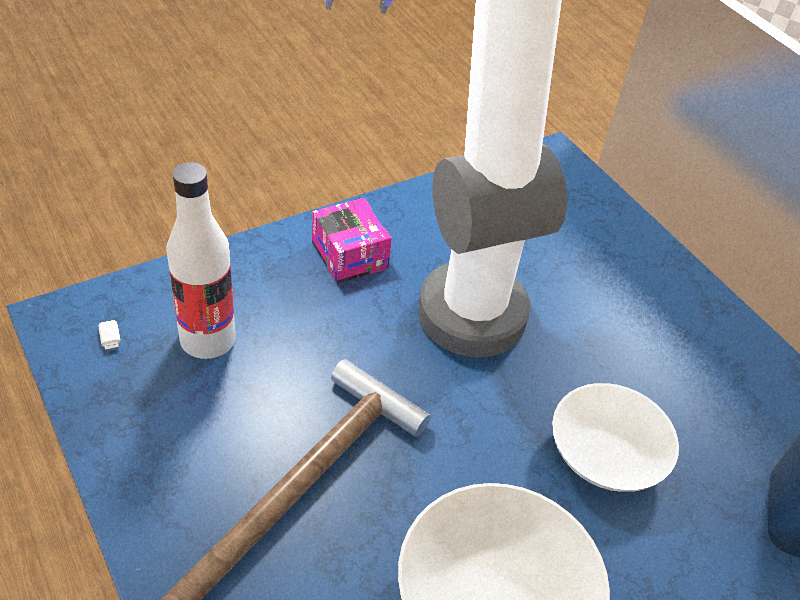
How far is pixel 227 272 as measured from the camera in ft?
2.93

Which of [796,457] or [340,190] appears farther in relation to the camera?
[340,190]

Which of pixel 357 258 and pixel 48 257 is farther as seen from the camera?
pixel 48 257

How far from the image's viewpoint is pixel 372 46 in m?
3.11

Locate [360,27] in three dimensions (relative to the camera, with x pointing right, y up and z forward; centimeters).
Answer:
(-14.0, 96.8, 318.6)

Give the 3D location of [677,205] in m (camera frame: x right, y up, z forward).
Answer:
(0.401, 0.136, 1.295)

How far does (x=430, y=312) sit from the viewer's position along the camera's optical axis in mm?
986

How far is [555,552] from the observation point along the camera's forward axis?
82.2cm

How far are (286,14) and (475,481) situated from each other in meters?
2.65

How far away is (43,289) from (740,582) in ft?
6.13

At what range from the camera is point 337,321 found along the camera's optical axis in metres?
1.01

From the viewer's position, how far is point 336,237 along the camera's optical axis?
40.47 inches

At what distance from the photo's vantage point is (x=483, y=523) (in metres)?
0.84

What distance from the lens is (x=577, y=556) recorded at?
2.655 feet

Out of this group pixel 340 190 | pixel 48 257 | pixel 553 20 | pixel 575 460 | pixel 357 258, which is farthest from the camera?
pixel 340 190

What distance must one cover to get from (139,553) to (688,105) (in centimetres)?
89.3

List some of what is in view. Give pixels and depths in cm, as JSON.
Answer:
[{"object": "box", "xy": [351, 240], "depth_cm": 102.7}, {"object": "hammer", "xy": [303, 475], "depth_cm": 84.6}]

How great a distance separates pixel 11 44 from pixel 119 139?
63.3 cm
